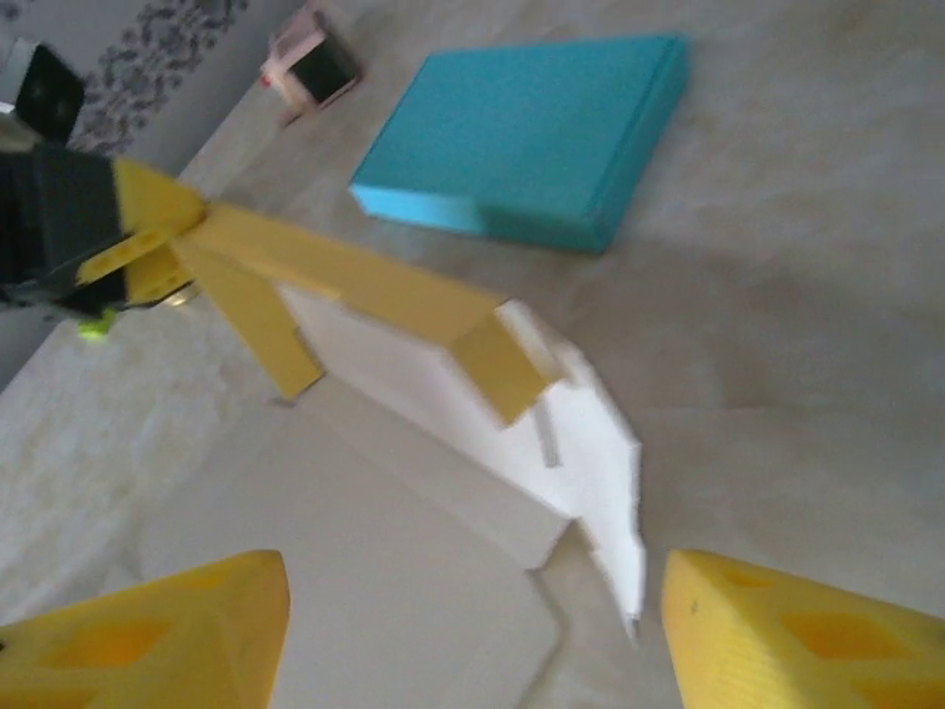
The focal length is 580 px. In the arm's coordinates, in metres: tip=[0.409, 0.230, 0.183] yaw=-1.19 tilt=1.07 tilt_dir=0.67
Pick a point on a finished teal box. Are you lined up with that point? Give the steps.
Finished teal box: pixel (513, 144)
Going straight down, the gripper lands at: (672, 656)
Gap right in the picture ≈ -0.039 m
Gap up in the picture ≈ 0.276 m
Picture right, in the arm's axes = (cos(yaw), sin(yaw)) = (cos(-1.19), sin(-1.19)) = (0.372, -0.928)
Picture up, in the arm's axes = (-sin(yaw), cos(yaw)) = (0.928, 0.372)
Move = gap right × picture right + gap up × picture up = -0.039 × (0.372, -0.928) + 0.276 × (0.928, 0.372) = (0.242, 0.139) m
Target = tip + move = (0.409, 0.230) + (0.242, 0.139) = (0.651, 0.369) m
Distance to move = √(0.242² + 0.139²) = 0.279 m
Lined up (within 0.02 m)? 0.279 ≥ 0.02, so no
